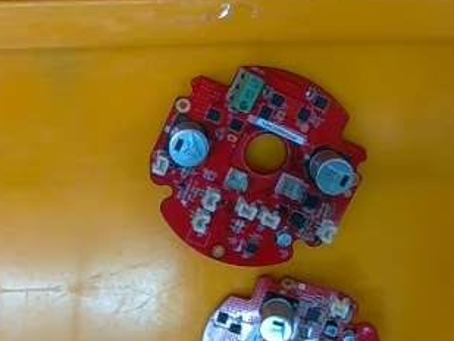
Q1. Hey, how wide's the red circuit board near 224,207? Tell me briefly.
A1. It measures about 0.090 metres.

